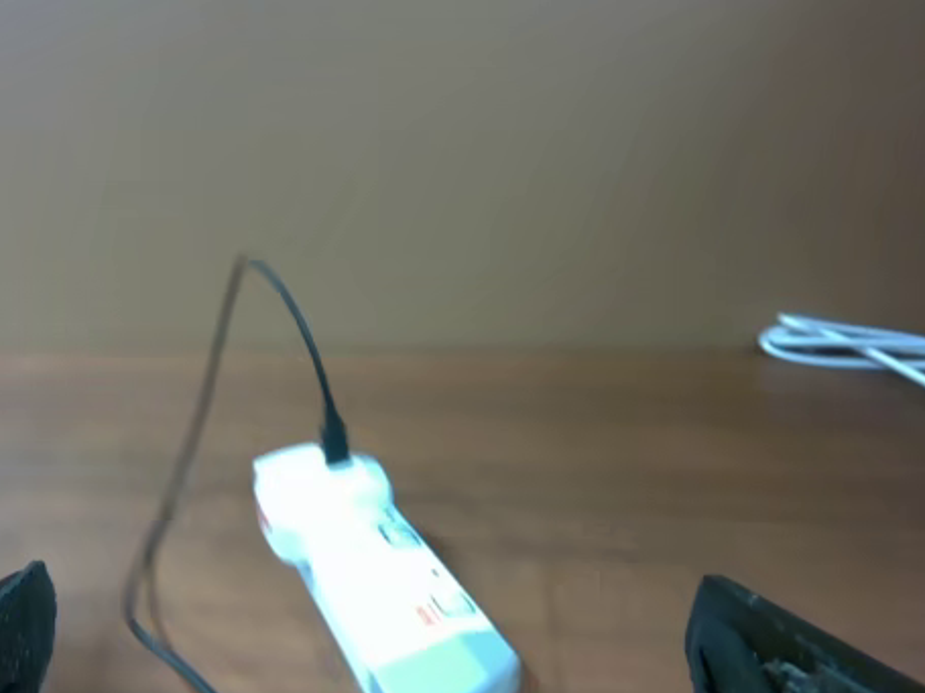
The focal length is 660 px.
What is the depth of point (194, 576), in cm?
37.2
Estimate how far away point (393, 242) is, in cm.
60.8
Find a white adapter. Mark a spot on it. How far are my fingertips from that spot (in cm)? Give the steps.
Where the fingertips would meet: at (370, 606), depth ≈ 9.5 cm
White adapter: at (429, 653), depth ≈ 28.7 cm
Forward = object depth - fingertip depth = 28.7 - 9.5 = 19.2 cm
Right of the fingertips ≈ 2.6 cm
Down from the fingertips ≈ 9.1 cm
Total distance = sqrt(forward^2 + right^2 + down^2) = sqrt(19.2^2 + 2.6^2 + 9.1^2) = 21.4 cm
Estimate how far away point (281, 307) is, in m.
0.645
